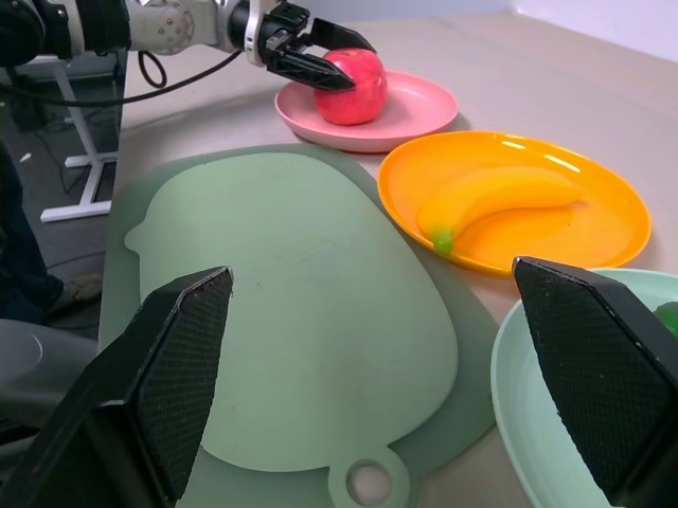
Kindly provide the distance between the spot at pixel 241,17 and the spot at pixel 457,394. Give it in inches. About 15.4 inches.
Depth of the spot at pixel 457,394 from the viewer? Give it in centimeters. Roughly 20.0 centimeters.
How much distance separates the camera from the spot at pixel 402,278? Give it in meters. Around 0.259 meters.
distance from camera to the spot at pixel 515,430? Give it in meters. Maybe 0.176 meters.
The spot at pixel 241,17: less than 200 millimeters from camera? Nope.
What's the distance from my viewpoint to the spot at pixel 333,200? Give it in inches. The depth is 12.7 inches.
